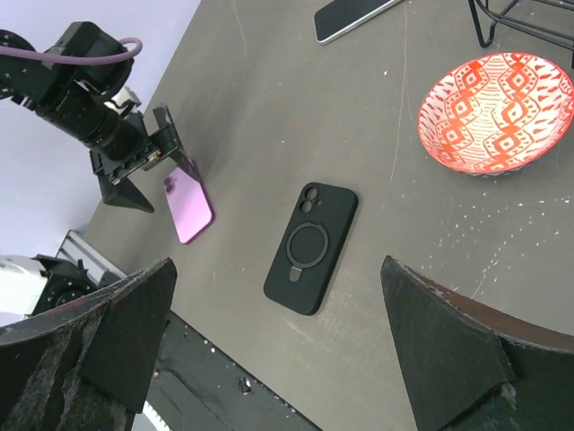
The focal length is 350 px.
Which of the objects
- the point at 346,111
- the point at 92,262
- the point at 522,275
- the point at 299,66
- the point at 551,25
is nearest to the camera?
the point at 522,275

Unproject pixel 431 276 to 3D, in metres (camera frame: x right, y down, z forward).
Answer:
(0.138, 0.055, 0.335)

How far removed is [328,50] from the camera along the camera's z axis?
504 millimetres

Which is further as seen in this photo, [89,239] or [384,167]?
[89,239]

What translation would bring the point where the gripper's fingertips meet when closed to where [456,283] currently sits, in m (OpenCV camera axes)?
(0.160, 0.039, 0.172)

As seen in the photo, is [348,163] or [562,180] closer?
[562,180]

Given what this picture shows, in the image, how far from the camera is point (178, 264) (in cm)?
53.1

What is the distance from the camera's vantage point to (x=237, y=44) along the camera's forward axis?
636 mm

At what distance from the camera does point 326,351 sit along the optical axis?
36.7 cm

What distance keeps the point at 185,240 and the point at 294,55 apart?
1.083ft

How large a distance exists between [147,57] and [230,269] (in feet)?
1.80

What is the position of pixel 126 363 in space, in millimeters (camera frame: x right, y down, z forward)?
(-48, 43, 103)

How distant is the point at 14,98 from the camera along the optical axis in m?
0.36

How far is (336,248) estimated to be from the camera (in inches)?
15.20

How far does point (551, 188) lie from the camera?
0.997 ft

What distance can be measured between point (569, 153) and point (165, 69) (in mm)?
761

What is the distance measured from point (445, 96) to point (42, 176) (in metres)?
0.72

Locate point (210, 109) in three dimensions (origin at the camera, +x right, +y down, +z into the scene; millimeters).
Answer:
(-134, -190, 615)

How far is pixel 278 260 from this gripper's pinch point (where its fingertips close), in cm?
27.5

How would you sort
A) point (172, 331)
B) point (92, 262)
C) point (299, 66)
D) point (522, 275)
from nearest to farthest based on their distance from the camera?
1. point (522, 275)
2. point (172, 331)
3. point (299, 66)
4. point (92, 262)

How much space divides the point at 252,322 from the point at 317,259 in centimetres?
11.5

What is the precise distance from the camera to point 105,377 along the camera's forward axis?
9.1 cm

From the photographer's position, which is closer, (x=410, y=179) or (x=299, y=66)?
(x=410, y=179)

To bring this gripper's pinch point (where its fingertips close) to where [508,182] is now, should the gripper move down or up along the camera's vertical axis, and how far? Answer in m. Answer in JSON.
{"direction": "up", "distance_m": 0.053}

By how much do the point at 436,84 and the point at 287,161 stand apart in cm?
21.1

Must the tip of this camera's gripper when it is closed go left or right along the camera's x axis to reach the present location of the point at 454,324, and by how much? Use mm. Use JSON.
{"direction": "right", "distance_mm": 46}

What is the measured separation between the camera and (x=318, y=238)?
0.40 metres
